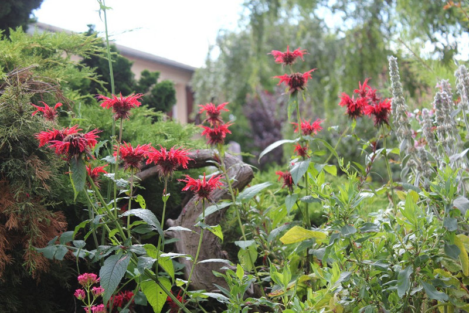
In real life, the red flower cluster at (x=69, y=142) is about 0.11 m long.
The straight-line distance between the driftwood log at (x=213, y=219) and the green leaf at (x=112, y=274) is 0.57 m.
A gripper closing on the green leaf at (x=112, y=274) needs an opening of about 0.04 m.
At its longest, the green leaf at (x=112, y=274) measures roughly 0.09 m.
